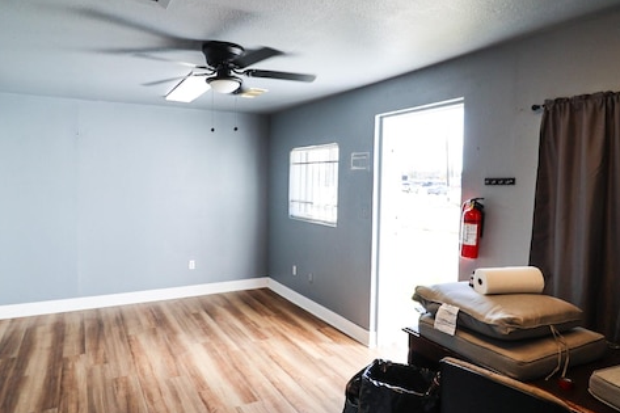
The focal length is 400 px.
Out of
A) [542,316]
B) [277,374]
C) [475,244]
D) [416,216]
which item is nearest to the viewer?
[542,316]

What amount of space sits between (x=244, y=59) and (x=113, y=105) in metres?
2.77

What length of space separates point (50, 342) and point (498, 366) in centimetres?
393

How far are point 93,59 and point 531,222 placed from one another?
324 centimetres

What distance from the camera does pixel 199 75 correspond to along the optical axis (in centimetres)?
290

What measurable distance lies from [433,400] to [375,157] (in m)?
2.42

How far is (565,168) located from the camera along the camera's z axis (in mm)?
2261

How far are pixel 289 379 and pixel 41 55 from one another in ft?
10.1

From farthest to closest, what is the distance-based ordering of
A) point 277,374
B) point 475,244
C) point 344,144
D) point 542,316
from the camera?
point 344,144 > point 277,374 > point 475,244 > point 542,316

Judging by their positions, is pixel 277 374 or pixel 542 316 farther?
pixel 277 374

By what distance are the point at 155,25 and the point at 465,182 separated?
7.47ft

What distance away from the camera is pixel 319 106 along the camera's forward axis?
4.63m

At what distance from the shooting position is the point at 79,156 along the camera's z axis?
4601 mm

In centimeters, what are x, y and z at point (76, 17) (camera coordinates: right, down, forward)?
(-129, -104, 213)

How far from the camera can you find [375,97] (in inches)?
148

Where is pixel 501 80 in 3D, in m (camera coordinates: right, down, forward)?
(1.24, -0.82, 2.64)

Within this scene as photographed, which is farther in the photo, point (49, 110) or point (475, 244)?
point (49, 110)

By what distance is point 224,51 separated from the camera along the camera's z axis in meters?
2.58

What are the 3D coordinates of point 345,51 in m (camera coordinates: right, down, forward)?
(0.24, -1.08, 2.78)

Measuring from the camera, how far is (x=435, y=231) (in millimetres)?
5190

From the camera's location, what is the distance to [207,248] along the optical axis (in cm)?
548

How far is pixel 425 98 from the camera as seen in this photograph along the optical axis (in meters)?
3.22

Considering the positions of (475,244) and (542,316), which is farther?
(475,244)
